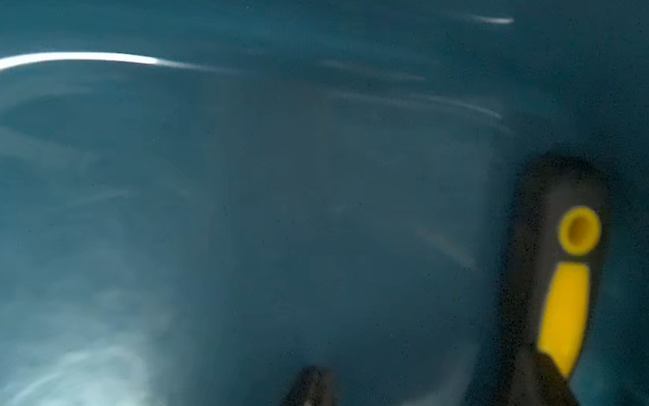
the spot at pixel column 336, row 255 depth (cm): 10
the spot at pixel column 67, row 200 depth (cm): 10
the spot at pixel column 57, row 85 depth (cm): 9
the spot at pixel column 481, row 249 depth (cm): 10
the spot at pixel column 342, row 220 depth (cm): 10
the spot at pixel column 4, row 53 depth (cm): 9
